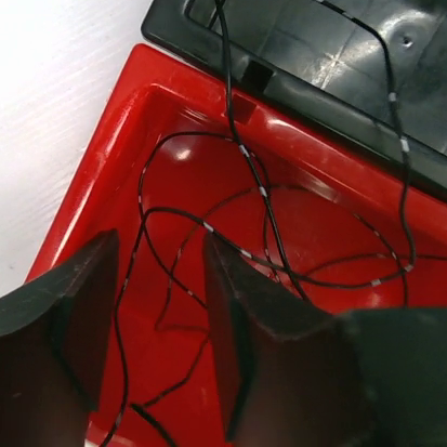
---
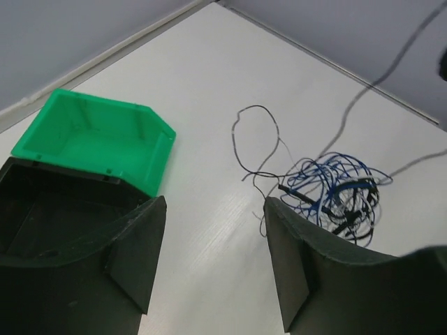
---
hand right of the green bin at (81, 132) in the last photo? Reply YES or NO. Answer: YES
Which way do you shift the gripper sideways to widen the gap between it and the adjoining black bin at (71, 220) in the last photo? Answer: right
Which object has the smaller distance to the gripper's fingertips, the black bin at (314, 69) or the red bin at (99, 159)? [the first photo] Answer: red bin
